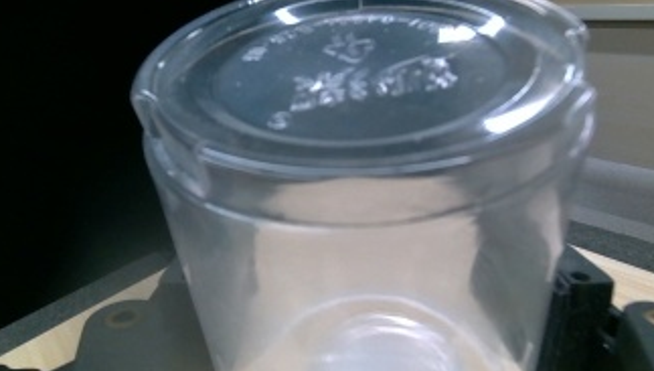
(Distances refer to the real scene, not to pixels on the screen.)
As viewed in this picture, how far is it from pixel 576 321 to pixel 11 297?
847mm

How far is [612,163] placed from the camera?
1.50 meters

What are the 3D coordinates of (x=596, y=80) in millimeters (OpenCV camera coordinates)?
(849, -332, 1402)

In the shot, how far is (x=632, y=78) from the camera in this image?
132.5cm

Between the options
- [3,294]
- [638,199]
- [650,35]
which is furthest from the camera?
[638,199]

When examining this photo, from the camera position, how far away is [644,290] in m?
0.38

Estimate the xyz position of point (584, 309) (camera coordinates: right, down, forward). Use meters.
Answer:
(0.043, 0.021, 0.072)

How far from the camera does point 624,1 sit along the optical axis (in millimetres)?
1256

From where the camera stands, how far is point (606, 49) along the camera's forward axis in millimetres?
1349

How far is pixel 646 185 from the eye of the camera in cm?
144.5

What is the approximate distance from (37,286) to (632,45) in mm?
1588

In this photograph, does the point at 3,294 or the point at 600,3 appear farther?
the point at 600,3

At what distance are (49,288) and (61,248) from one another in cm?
7.8

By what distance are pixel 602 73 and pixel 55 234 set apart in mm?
1521

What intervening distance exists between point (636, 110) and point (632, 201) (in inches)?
13.13

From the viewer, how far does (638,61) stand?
4.259 ft

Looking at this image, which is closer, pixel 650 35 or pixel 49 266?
pixel 49 266

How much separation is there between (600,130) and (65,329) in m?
1.58

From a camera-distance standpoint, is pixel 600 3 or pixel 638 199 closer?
pixel 600 3

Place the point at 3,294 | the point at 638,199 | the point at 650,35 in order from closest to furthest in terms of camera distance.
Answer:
the point at 3,294
the point at 650,35
the point at 638,199

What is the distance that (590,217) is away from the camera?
64.70 inches

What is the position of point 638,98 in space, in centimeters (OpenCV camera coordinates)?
(94.0, -26.2, 133.7)

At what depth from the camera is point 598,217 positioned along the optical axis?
161.6cm
